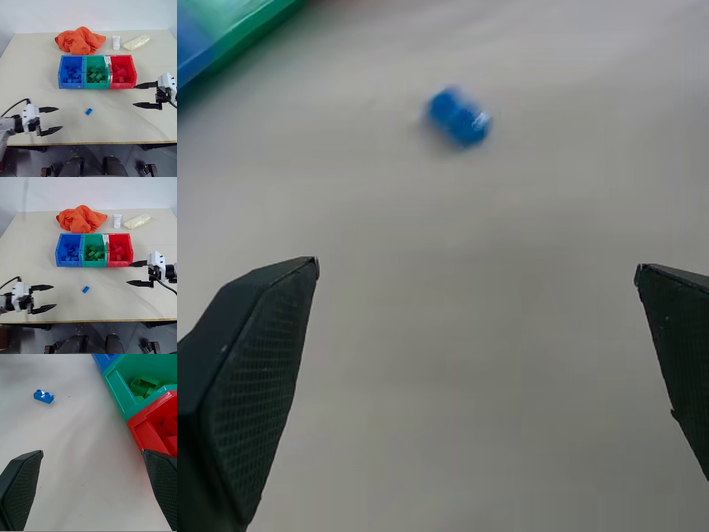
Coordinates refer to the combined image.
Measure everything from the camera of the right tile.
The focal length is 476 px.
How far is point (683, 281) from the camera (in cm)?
8.5
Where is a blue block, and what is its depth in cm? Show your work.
Pixel: (458, 116)
Edges: (445, 132), (473, 101)
Apparent size = sqrt((473 - 445)^2 + (132 - 101)^2) = 42 px
Actual size ≈ 1.9 cm
Distance from the camera = focal length * actual size / apparent size = 476 * 1.9 / 42 = 21.5 cm
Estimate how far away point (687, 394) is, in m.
0.08
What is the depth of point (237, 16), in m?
0.22
